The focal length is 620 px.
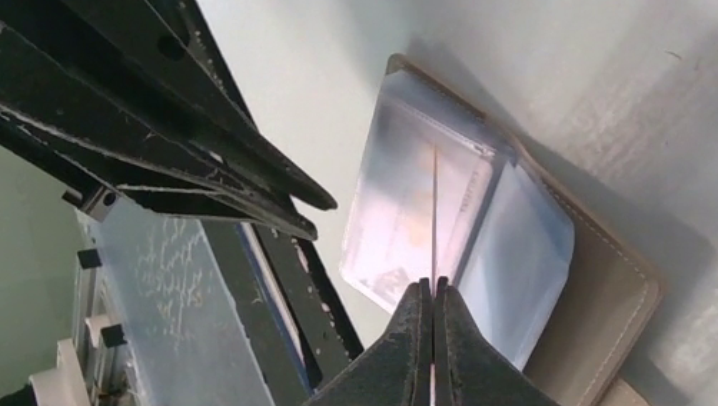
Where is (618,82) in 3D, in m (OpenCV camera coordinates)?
(0.081, -0.038, 0.185)

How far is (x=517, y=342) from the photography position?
19.2cm

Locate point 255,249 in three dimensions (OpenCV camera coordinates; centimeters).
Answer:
(-7.0, 3.3, 44.0)

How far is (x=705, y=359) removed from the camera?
171mm

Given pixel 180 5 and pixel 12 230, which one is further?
pixel 12 230

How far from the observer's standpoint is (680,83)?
0.17 metres

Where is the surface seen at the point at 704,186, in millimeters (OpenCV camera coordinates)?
(99, -5, 165)

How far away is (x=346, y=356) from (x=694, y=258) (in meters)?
0.22

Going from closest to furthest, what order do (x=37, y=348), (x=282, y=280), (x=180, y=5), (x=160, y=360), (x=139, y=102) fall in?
(x=139, y=102)
(x=282, y=280)
(x=180, y=5)
(x=160, y=360)
(x=37, y=348)

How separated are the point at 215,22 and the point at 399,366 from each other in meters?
0.40

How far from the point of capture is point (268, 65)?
39.0 centimetres

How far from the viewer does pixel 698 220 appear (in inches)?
6.62

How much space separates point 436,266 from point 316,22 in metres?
0.16

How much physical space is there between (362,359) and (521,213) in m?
0.12

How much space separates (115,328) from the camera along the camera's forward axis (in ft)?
2.77

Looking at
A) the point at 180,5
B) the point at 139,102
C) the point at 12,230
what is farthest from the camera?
the point at 12,230

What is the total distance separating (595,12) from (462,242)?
0.10m

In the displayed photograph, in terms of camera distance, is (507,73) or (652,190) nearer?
(652,190)

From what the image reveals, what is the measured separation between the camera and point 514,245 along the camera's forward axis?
0.20 metres

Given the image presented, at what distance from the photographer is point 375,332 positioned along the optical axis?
328 mm

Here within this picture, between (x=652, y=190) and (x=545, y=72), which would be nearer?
(x=652, y=190)

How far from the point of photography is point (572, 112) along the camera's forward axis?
0.660 feet

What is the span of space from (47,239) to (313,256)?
1.46 metres
